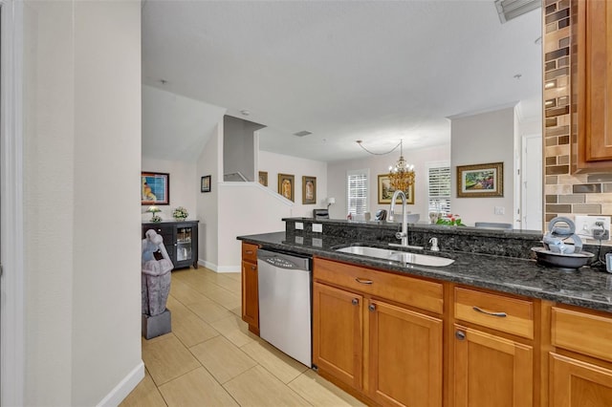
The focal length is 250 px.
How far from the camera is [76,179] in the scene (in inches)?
53.2

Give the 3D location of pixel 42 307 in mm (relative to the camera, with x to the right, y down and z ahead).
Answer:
(-1194, 470, 1151)

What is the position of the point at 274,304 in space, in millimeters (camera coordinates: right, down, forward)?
(-246, 799, 2012)

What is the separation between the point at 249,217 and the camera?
456 centimetres

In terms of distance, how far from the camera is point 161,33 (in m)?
2.24

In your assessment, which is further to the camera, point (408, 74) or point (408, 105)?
point (408, 105)

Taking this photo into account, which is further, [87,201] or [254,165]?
[254,165]

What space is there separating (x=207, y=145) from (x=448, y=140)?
5450 mm

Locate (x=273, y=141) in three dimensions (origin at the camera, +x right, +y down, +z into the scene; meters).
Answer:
(-0.78, -1.49, 6.16)

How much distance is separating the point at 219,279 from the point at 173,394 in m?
2.43

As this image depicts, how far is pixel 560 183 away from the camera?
4.68 feet

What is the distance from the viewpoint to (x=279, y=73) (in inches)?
114

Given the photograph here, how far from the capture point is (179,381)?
1770 mm

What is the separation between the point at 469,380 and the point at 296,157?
7386 millimetres

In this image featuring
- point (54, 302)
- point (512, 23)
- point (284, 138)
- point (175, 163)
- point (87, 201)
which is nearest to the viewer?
point (54, 302)

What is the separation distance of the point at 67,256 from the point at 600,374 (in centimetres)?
225

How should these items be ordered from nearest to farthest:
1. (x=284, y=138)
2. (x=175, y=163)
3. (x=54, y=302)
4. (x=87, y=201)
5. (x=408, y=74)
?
1. (x=54, y=302)
2. (x=87, y=201)
3. (x=408, y=74)
4. (x=175, y=163)
5. (x=284, y=138)

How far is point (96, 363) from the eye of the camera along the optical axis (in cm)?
145

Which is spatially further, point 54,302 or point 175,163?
point 175,163

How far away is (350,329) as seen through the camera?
5.16 ft

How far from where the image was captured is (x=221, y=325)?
2555mm

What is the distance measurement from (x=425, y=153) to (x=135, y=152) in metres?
7.01

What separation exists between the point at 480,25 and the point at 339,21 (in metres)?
1.18
